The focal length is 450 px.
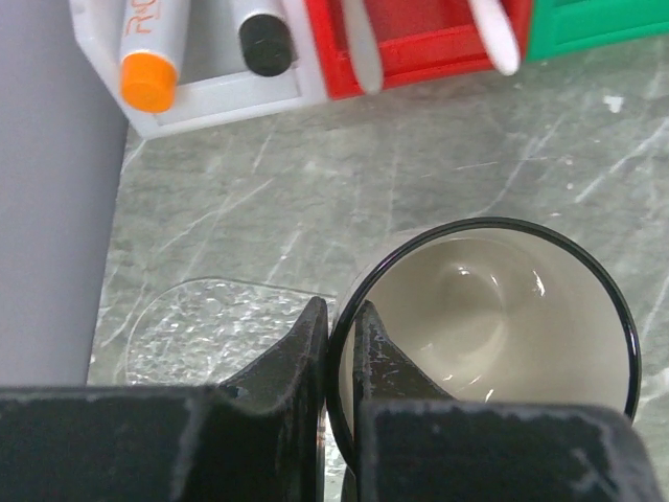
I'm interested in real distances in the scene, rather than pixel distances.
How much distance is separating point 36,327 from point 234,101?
199mm

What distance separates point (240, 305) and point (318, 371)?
9.31 inches

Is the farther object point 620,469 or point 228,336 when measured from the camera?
point 228,336

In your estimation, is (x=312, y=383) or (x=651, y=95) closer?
(x=312, y=383)

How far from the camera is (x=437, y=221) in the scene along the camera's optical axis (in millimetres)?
297

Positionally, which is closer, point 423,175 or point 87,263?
point 423,175

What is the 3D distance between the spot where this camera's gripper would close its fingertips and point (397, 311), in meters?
0.02

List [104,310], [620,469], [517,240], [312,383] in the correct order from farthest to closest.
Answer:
[104,310], [517,240], [312,383], [620,469]

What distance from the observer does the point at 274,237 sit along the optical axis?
12.25 inches

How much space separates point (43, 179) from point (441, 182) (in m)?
0.25

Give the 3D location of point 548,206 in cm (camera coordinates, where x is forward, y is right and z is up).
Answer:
(28.8, 14.1, 2.9)

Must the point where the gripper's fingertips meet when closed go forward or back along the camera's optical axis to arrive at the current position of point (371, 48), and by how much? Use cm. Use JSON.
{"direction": "forward", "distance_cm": 10.0}

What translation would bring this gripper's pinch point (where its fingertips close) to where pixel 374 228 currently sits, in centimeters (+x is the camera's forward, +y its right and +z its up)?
(15.3, 2.3, 3.3)

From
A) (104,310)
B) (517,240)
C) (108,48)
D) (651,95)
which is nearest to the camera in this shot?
(517,240)

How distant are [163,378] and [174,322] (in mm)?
40

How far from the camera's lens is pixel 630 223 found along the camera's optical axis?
0.924ft

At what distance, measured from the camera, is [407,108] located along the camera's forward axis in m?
0.30

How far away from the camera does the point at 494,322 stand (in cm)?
15.7

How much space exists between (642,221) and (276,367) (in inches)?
11.43

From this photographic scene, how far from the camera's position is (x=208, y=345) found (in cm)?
31.7

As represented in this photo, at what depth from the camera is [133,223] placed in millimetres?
324

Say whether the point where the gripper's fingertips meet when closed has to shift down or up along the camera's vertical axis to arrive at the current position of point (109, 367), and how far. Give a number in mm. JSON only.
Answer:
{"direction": "down", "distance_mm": 64}

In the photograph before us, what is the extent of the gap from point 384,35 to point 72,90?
207 mm

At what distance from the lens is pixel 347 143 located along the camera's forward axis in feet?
1.00

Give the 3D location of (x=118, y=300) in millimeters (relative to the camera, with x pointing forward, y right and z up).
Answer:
(325, -150, -35)

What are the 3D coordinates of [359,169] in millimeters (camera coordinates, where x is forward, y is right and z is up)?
(304, 17, 54)

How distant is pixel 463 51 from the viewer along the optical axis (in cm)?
25.4
